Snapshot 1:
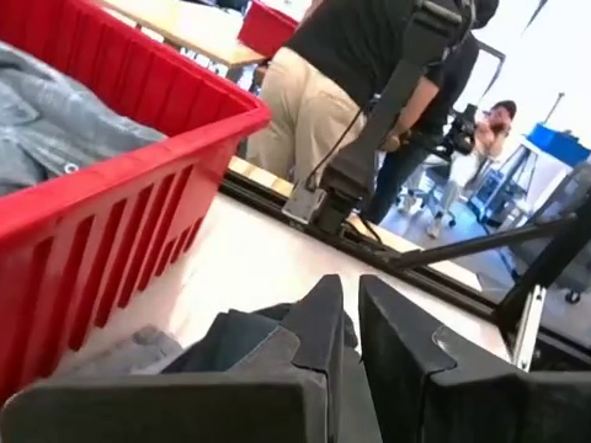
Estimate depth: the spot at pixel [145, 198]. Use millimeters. 307 millimetres
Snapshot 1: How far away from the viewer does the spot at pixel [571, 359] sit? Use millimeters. 711 millimetres
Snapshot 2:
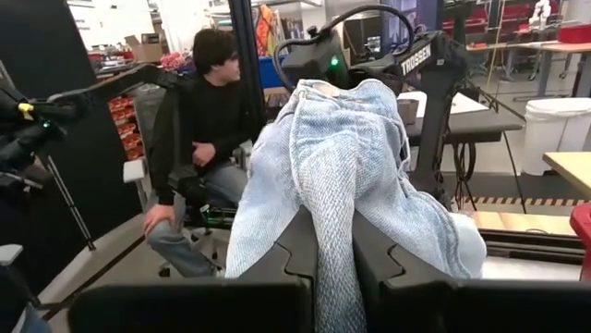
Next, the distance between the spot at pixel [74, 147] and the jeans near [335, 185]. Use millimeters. 2665 millimetres
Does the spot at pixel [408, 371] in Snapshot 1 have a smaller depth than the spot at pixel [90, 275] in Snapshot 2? yes
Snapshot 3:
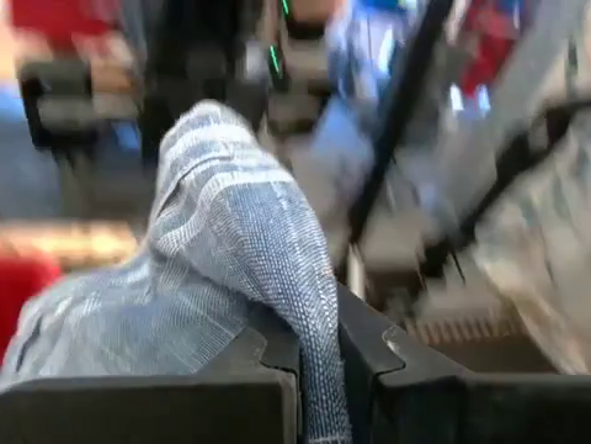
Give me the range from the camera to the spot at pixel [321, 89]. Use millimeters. 279 millimetres
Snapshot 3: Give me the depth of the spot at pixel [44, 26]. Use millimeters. 1757 millimetres
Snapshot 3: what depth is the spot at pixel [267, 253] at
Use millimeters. 83 millimetres
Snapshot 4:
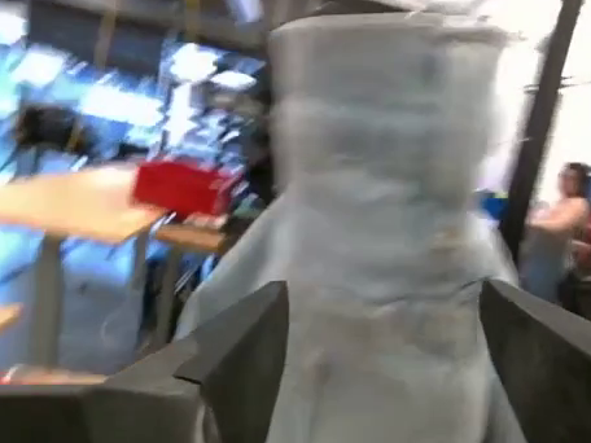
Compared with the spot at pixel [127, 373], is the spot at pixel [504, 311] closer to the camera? no
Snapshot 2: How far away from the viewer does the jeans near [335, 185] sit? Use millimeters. 90 millimetres
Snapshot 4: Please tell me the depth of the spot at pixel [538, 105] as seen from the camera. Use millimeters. 548 millimetres
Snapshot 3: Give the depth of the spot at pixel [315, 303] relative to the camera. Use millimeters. 80 millimetres
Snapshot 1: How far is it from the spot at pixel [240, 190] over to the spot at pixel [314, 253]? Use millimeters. 171 millimetres
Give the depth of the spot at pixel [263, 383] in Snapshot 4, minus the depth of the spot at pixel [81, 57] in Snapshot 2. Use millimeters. -2031 millimetres
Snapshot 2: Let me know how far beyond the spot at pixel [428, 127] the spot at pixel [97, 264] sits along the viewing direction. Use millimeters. 1638 millimetres
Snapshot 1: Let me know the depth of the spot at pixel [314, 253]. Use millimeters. 679 millimetres
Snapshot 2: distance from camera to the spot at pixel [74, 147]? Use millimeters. 2171 millimetres
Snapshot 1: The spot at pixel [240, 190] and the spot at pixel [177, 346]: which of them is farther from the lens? the spot at pixel [240, 190]
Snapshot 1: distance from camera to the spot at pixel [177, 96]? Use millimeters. 494 millimetres
